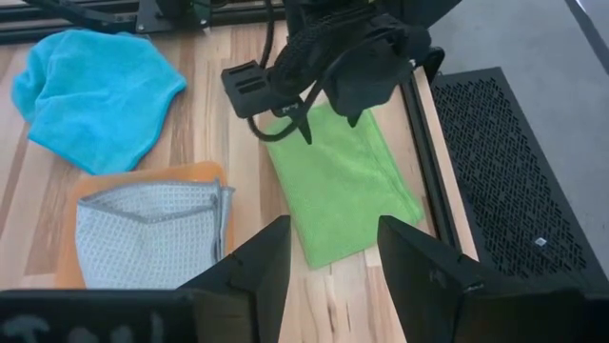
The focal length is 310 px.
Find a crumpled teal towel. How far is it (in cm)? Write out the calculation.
Pixel: (95, 86)
Edge pixels: (59, 156), (127, 34)
Span in pixels = √((127 - 59)² + (156 - 34)²) = 140 px
Physical span ≈ 22.2 cm
Distance = focal length × physical span / span in pixels = 310 × 22.2 / 140 = 49.2 cm
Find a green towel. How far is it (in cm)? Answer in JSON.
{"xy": [347, 186], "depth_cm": 40.9}
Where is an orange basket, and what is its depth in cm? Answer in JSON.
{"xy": [190, 173], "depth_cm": 39.2}
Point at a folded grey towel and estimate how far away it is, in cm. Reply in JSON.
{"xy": [143, 233], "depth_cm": 37.5}
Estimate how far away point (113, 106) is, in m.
0.478
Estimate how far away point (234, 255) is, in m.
0.073
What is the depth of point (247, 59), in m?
0.516
